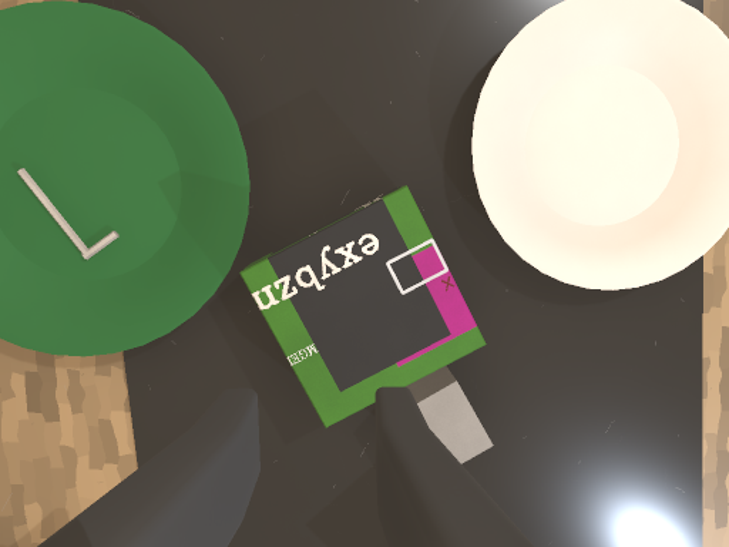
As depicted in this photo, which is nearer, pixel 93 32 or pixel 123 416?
pixel 93 32

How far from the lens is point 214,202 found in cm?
33.1

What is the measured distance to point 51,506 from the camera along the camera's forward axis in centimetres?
36.1

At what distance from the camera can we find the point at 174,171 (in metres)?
0.336

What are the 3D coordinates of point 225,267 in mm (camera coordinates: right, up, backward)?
(-77, 4, -328)

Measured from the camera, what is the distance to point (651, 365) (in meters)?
0.372

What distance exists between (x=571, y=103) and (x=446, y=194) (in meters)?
0.090

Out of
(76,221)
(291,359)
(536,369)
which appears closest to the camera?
(291,359)

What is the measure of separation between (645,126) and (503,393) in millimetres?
183

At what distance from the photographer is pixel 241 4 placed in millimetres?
331

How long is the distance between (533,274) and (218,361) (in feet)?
0.652

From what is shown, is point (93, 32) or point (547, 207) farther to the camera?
point (547, 207)

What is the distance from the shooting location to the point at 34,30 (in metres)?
0.311

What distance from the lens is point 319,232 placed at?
0.303m

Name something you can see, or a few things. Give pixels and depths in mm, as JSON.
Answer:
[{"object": "hex key", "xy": [63, 221], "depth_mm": 333}, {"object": "block", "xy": [450, 415], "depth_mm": 328}, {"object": "box", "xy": [363, 305], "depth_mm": 309}, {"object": "plate", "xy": [106, 173], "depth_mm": 334}]

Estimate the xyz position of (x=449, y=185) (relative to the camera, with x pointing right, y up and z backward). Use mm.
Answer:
(51, 52, -351)

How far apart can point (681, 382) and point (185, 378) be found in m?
0.311

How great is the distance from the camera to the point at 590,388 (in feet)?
1.220
